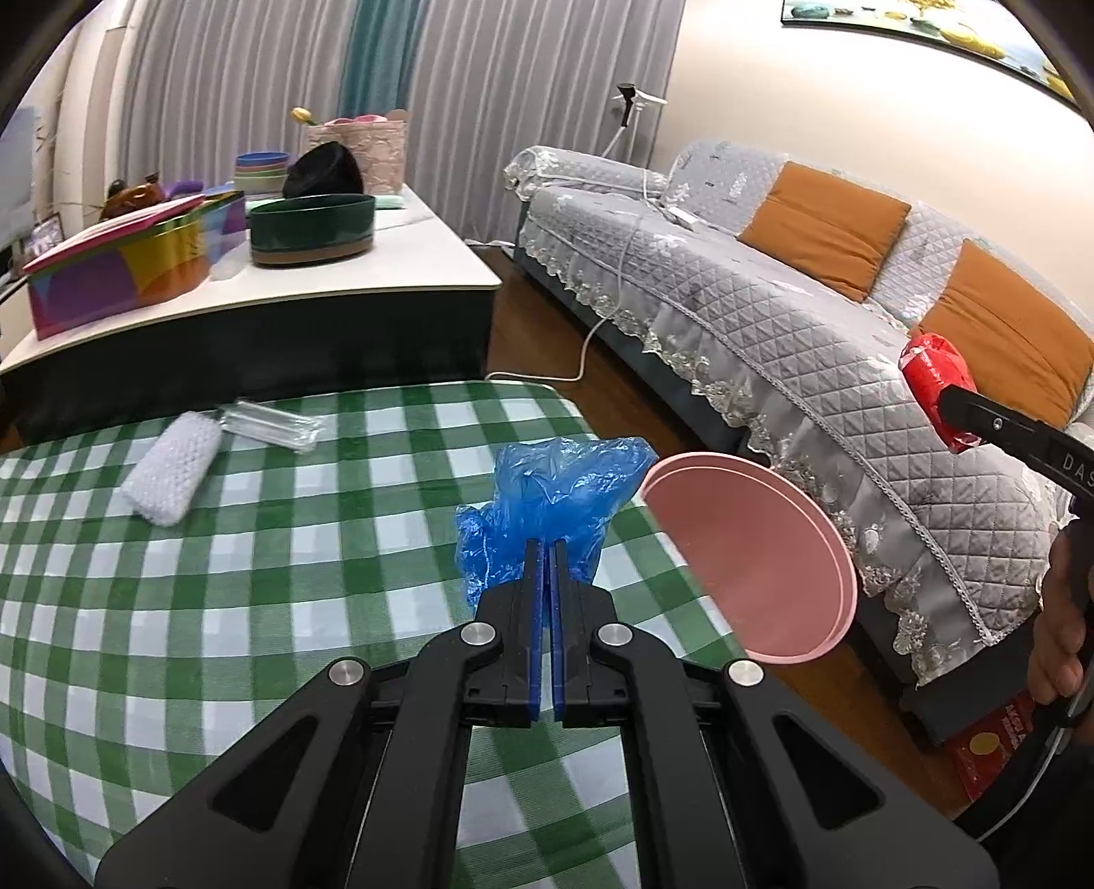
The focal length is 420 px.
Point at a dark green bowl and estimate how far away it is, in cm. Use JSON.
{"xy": [321, 226], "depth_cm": 31.4}
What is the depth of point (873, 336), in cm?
58.2
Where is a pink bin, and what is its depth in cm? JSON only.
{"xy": [761, 548], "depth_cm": 45.3}
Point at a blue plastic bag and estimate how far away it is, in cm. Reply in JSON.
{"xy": [560, 489], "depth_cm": 12.3}
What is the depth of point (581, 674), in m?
0.070
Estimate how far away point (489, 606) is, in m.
0.090
